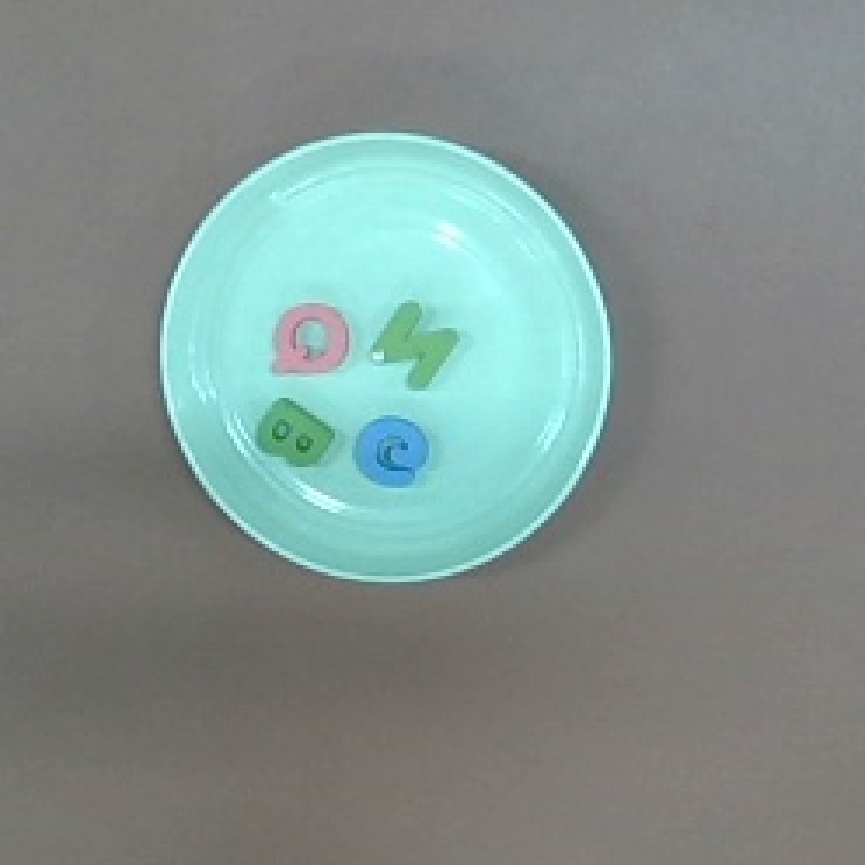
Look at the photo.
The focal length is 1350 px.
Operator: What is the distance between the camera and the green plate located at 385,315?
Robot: 61.0 cm
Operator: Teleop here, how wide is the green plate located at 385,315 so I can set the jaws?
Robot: 19.6 cm
